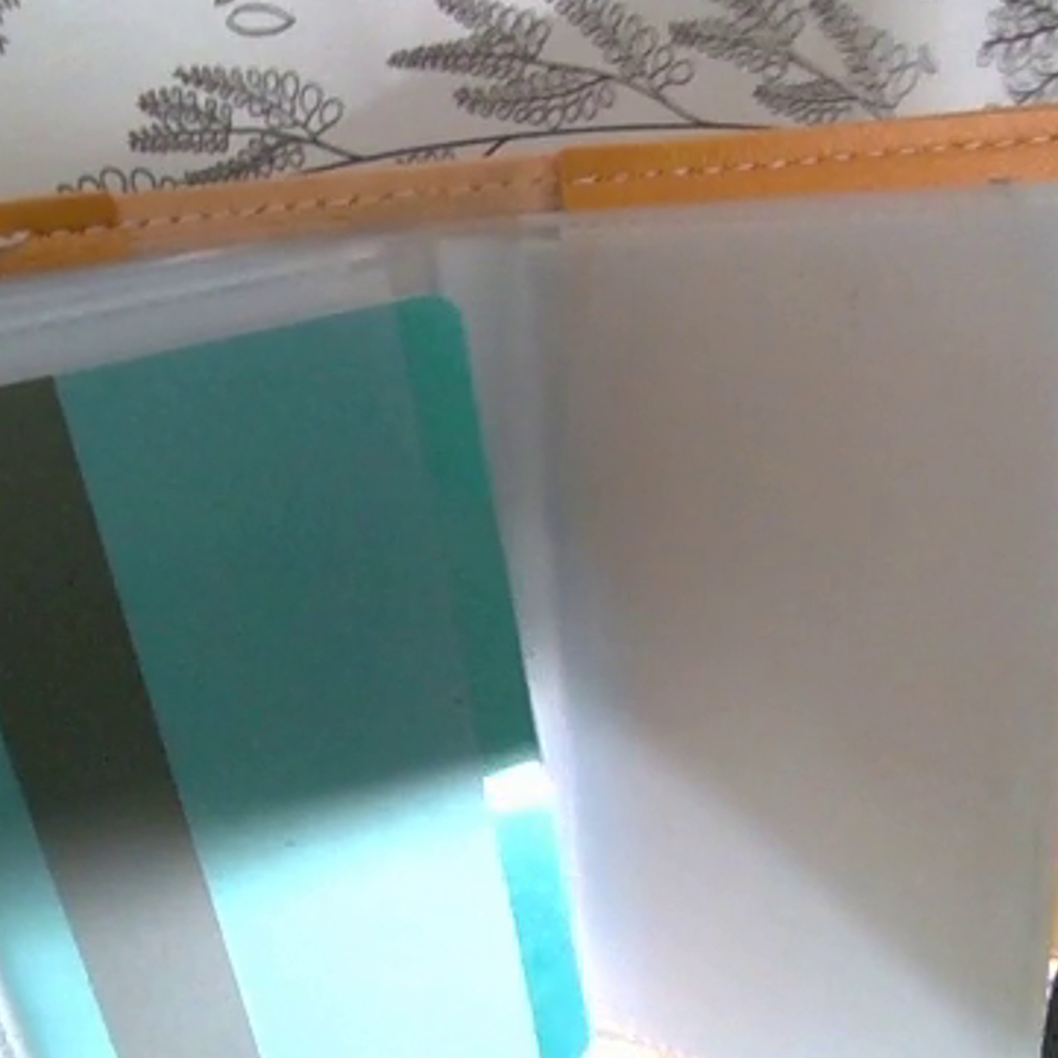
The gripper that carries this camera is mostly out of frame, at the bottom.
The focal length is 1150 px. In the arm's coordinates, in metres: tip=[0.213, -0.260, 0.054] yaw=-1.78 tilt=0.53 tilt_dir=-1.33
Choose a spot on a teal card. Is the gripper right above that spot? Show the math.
Teal card: at (271, 769)
Spot straight below the gripper: (398, 895)
Gap right in the picture ~ -0.012 m
Gap up in the picture ~ 0.016 m
Picture right, in the arm's axes = (cos(yaw), sin(yaw)) = (cos(-1.78), sin(-1.78)) = (-0.208, -0.978)
Picture up, in the arm's axes = (-sin(yaw), cos(yaw)) = (0.978, -0.208)
Move = gap right * picture right + gap up * picture up = -0.012 * (-0.208, -0.978) + 0.016 * (0.978, -0.208) = (0.018, 0.008) m
New position = tip + move = (0.213, -0.260) + (0.018, 0.008) = (0.231, -0.252) m
Length of the move = sqrt(0.018**2 + 0.008**2) = 0.01970 m
Lined up (within 0.02 m)? 0.01970 < 0.02, so yes
